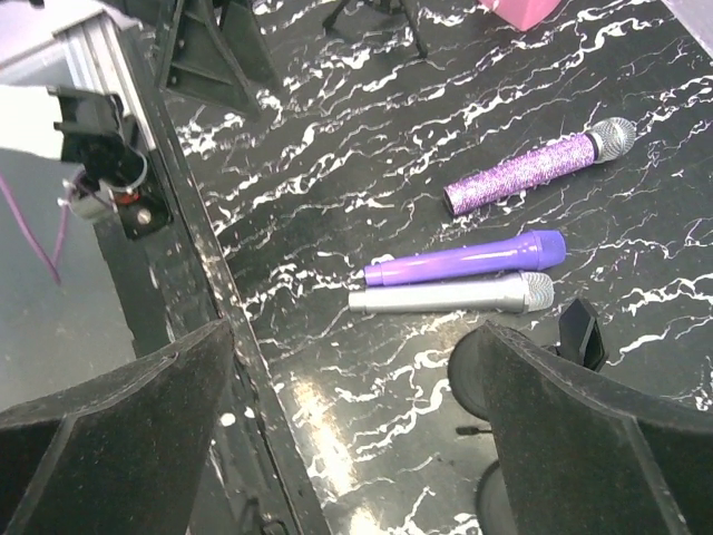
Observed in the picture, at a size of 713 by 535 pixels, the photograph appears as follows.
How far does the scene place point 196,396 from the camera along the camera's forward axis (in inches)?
4.65

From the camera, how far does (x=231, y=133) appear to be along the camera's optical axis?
63.5cm

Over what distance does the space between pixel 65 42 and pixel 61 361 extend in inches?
20.75

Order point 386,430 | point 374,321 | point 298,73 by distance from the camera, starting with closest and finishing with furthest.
point 386,430 → point 374,321 → point 298,73

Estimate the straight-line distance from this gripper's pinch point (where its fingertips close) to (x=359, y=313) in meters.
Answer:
0.399

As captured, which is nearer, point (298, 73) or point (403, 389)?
point (403, 389)

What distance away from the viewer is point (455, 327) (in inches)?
20.82

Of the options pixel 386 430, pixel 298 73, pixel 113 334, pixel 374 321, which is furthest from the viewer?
pixel 298 73

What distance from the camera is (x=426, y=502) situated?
1.591 feet

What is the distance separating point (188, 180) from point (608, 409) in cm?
64.2

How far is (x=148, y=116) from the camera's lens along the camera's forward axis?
0.663 m

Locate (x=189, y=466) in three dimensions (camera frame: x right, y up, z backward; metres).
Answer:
(-0.044, -0.051, -0.113)

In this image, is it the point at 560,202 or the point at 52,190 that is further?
the point at 52,190

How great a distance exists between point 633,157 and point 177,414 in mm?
626

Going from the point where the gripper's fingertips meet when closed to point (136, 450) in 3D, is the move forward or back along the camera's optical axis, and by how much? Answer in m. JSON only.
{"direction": "back", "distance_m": 0.063}

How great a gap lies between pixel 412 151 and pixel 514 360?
51.6 cm

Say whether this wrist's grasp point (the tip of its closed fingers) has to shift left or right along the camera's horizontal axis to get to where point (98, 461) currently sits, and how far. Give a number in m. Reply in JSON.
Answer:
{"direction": "left", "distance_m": 0.043}

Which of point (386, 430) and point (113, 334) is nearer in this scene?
point (386, 430)

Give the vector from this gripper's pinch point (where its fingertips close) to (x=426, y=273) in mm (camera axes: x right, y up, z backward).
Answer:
(83, 18, -371)

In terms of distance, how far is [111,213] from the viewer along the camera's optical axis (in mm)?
626

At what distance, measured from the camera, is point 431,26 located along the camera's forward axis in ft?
2.100

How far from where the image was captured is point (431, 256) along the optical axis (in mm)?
523

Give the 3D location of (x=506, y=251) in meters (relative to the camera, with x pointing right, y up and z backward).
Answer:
(0.173, 0.024, -0.507)

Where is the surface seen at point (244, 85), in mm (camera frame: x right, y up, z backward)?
(-94, 156, -363)

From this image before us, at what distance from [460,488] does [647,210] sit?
1.328 ft

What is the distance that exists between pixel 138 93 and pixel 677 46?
782mm

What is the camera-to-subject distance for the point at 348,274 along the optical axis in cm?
56.1
